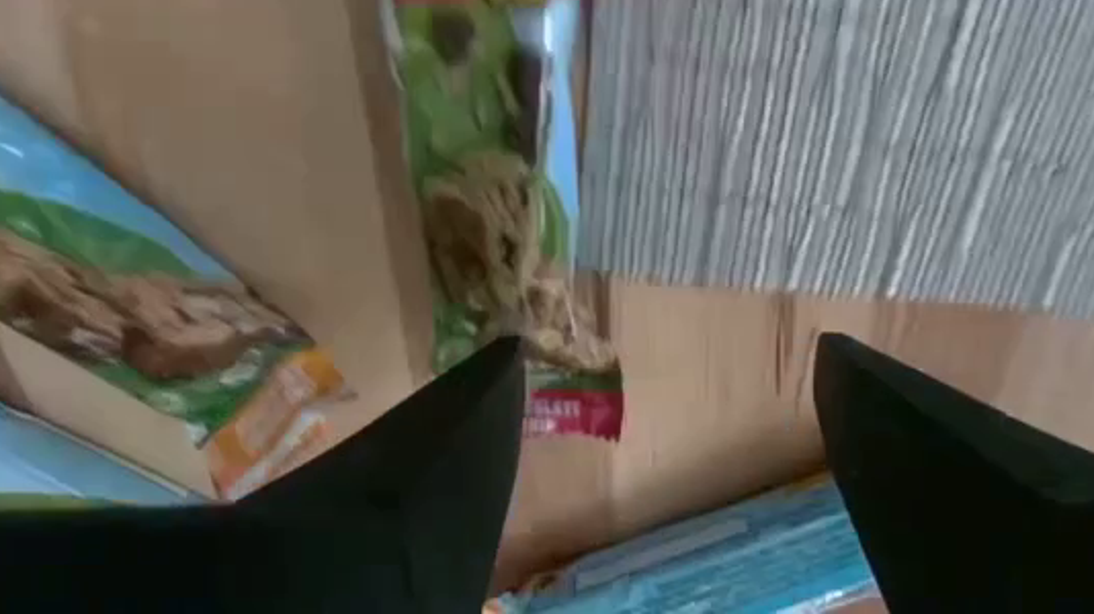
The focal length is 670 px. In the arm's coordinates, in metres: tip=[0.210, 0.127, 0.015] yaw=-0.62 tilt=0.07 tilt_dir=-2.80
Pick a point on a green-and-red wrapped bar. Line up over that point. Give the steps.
Green-and-red wrapped bar: at (478, 121)
Spot straight below the gripper: (666, 284)
Offset right in the picture ≈ -0.031 m
Offset up in the picture ≈ 0.037 m
Picture right, in the arm's axes = (cos(yaw), sin(yaw)) = (cos(-0.62), sin(-0.62)) = (0.814, -0.581)
Picture up, in the arm's axes = (-sin(yaw), cos(yaw)) = (0.581, 0.814)
Move = offset right * picture right + offset up * picture up = -0.031 * (0.814, -0.581) + 0.037 * (0.581, 0.814) = (-0.004, 0.048) m
Goal = tip + move = (0.210, 0.127) + (-0.004, 0.048) = (0.206, 0.175) m
Length of the move = sqrt((-0.004)^2 + 0.048^2) = 0.048 m
Lined up before the move (within 0.02 m)? 0.048 >= 0.02, so no
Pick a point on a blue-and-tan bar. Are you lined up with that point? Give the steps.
Blue-and-tan bar: at (115, 320)
Spot straight below the gripper: (666, 284)
Offset right in the picture ≈ -0.105 m
Offset up in the picture ≈ -0.003 m
Picture right, in the arm's axes = (cos(yaw), sin(yaw)) = (cos(-0.62), sin(-0.62)) = (0.814, -0.581)
Picture up, in the arm's axes = (-sin(yaw), cos(yaw)) = (0.581, 0.814)
Move = offset right * picture right + offset up * picture up = -0.105 * (0.814, -0.581) + (-0.003) * (0.581, 0.814) = (-0.087, 0.059) m
Goal = tip + move = (0.210, 0.127) + (-0.087, 0.059) = (0.123, 0.186) m
Length of the move = sqrt((-0.087)^2 + 0.059^2) = 0.105 m
Lined up (within 0.02 m)? 0.105 >= 0.02, so no
